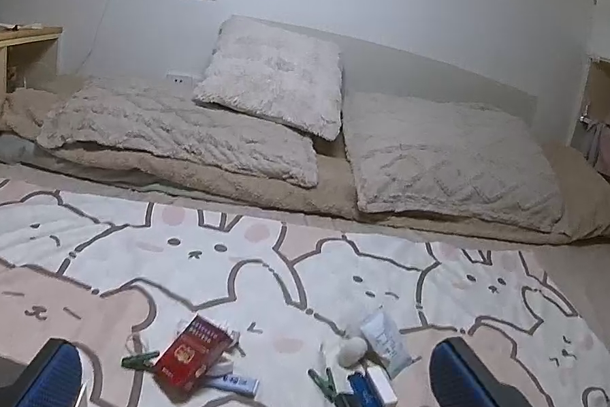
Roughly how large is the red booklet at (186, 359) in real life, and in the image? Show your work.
Physical size ≈ 9.0 cm
Endpoints: (166, 384), (216, 326)
Apparent size = √((216 - 166)² + (384 - 326)²) = 77 px
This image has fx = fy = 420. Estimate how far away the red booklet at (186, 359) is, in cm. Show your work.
Distance from the camera = focal length × physical size / apparent size = 420 × 9.0 / 77 = 49.1 cm
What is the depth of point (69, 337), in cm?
50.3
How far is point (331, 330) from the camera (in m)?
0.598
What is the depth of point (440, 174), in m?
0.975
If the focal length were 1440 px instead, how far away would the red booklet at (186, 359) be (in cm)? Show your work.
Distance from the camera = focal length × physical size / apparent size = 1440 × 9.0 / 77 = 168.3 cm
